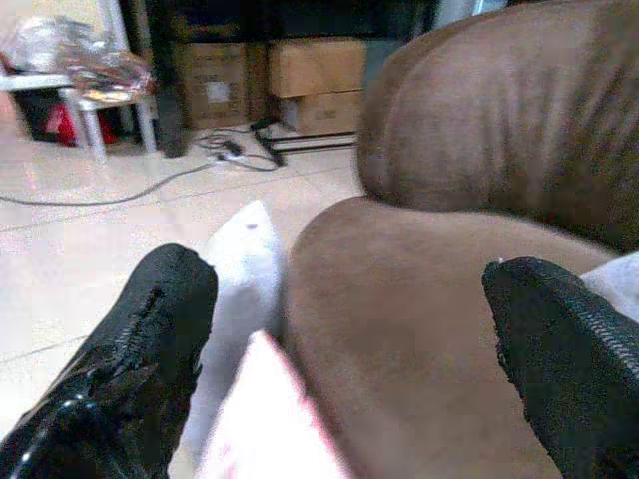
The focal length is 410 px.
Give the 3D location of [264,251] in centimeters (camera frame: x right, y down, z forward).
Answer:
(-8.4, 2.1, 59.8)

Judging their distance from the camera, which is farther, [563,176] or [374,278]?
[563,176]

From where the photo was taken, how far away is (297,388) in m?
0.45

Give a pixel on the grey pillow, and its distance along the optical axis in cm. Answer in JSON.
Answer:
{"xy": [245, 259], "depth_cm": 54.4}

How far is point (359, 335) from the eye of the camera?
0.43 metres

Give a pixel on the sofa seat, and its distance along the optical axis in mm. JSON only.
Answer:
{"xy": [400, 299], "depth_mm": 464}

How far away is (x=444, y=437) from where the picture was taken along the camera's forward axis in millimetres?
341

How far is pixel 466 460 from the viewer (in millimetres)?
326

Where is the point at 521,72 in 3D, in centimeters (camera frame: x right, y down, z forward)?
(31.4, -26.0, 63.3)

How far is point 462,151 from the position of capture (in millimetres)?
656

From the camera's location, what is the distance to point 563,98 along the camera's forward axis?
63.1cm

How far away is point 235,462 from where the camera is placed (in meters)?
0.41

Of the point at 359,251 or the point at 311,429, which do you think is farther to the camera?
the point at 359,251

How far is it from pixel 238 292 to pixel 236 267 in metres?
0.04

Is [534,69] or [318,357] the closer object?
[318,357]

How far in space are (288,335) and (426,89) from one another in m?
0.42

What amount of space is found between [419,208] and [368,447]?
1.400 ft

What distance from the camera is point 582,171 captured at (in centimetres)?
63.4

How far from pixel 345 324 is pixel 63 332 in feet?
2.61
